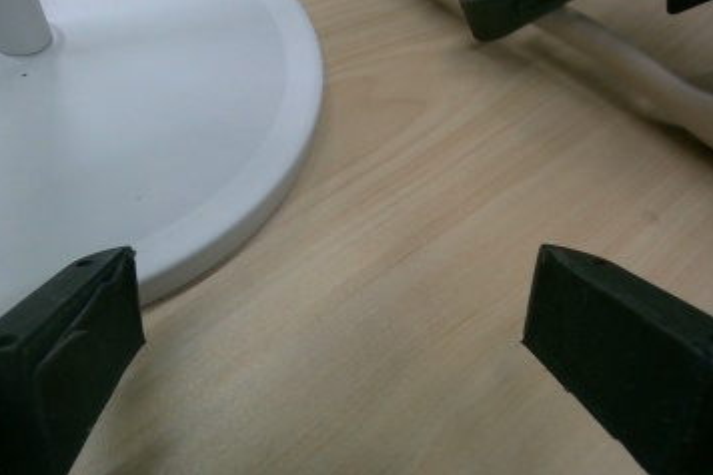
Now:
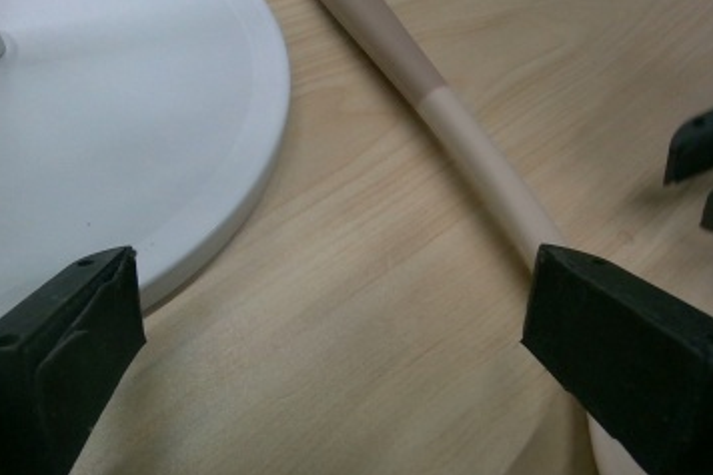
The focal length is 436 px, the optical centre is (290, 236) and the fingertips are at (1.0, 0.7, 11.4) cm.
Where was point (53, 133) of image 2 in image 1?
[100, 116]
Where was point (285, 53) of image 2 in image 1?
[317, 47]
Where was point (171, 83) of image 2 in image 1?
[210, 72]
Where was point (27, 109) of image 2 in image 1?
[75, 93]
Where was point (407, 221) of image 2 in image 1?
[440, 199]
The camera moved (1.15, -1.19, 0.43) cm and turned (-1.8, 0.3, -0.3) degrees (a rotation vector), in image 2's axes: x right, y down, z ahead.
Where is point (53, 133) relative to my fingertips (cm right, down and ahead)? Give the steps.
Same point in image 1: (100, 116)
Lens distortion: small
Without the rotation = (100, 116) rotated by (1.8, -0.3, 0.3) degrees = (96, 100)
Disparity in x = 96 - 53 = 43 px
Pixels from centre = 96 - 290 = -194 px
Depth = (focal length * move right - pixels from centre * move ahead) / disparity = (436 * 1.15 - (-194) * 0.43) / 43 = (501.4 - (-83.42)) / 43 = 584.82 / 43 = 13.6 cm
Right of the camera = (x - centre x) * depth / focal length = (53 - 290) * 13.6 / 436 = -7.4 cm
Down from the camera = (y - centre y) * depth / focal length = (133 - 236) * 13.6 / 436 = -3.2 cm
Offset = (right, down, depth) - fingertips = (-7.4, -3.2, 13.6) - (1.0, 0.7, 11.4) = (-8.4, -3.9, 2.2) cm
Would closing now pinch that exact spot? no
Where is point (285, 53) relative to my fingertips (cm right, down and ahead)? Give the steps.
Same point in image 1: (317, 47)
Lens distortion: small
Without the rotation = (317, 47) rotated by (1.8, -0.3, 0.3) degrees = (316, 31)
Disparity in x = 316 - 285 = 31 px
Pixels from centre = 316 - 290 = 26 px
Depth = (focal length * move right - pixels from centre * move ahead) / disparity = (436 * 1.15 - 26 * 0.43) / 31 = (501.4 - 11.18) / 31 = 490.22 / 31 = 15.8 cm
Right of the camera = (x - centre x) * depth / focal length = (285 - 290) * 15.8 / 436 = -0.2 cm
Down from the camera = (y - centre y) * depth / focal length = (53 - 236) * 15.8 / 436 = -6.6 cm
Offset = (right, down, depth) - fingertips = (-0.2, -6.6, 15.8) - (1.0, 0.7, 11.4) = (-1.2, -7.3, 4.4) cm
Would closing now pinch that exact spot? no
